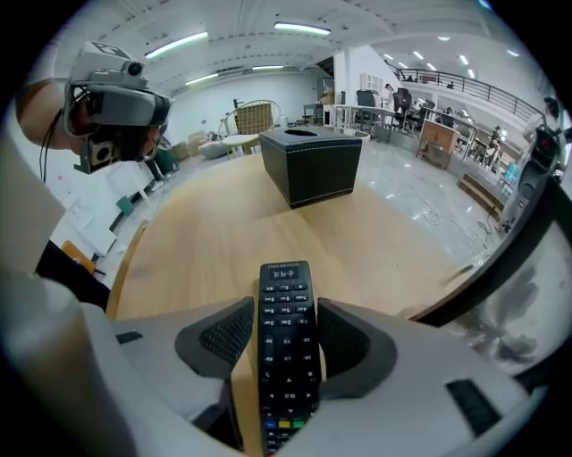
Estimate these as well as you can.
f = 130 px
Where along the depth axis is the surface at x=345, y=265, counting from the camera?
Roughly 12.7cm.
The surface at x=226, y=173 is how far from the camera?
Roughly 34.7cm.
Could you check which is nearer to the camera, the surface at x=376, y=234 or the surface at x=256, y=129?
The surface at x=376, y=234.
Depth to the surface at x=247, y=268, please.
Roughly 13.5cm.
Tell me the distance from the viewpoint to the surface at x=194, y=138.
Roughly 292.6cm.
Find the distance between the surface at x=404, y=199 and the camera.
Roughly 91.5cm.
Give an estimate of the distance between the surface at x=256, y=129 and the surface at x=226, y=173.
Roughly 175.6cm.
